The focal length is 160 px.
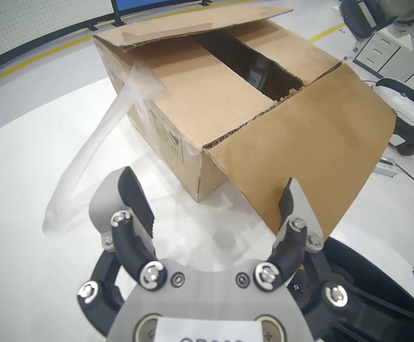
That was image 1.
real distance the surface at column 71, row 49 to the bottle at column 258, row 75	225 cm
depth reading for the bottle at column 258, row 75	31 cm
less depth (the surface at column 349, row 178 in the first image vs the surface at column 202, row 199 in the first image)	the surface at column 349, row 178 in the first image
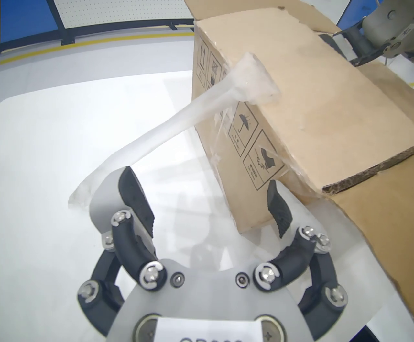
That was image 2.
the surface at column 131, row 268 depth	7 cm
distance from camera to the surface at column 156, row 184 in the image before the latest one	28 cm
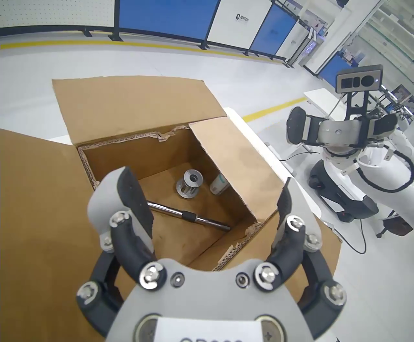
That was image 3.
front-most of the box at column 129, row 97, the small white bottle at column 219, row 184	the box
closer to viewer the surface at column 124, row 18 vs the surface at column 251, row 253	the surface at column 251, row 253
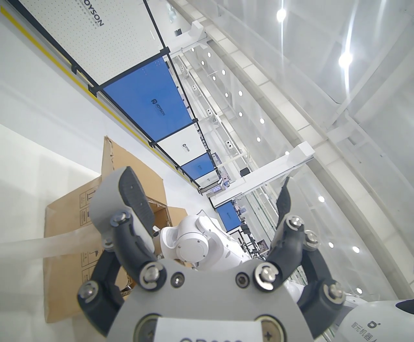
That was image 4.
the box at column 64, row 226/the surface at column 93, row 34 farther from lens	the surface at column 93, row 34
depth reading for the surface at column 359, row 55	332 cm
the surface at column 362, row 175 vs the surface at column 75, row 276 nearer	the surface at column 75, row 276
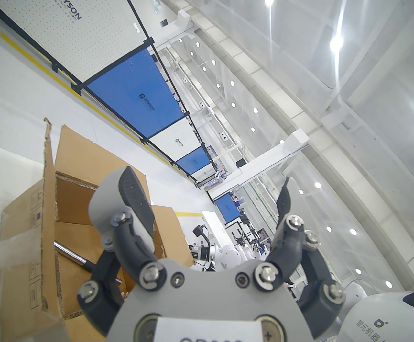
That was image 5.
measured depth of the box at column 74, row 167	31 cm
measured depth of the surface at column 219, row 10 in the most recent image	600 cm
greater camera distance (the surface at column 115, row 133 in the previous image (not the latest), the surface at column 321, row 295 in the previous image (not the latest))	the surface at column 115, row 133 in the previous image (not the latest)
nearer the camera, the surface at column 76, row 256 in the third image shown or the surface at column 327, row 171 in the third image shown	the surface at column 76, row 256 in the third image shown
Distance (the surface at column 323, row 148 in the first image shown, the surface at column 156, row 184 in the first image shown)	25 cm
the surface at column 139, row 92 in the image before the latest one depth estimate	224 cm
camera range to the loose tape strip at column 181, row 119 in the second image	13 cm
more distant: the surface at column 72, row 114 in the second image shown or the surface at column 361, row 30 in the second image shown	the surface at column 72, row 114 in the second image shown
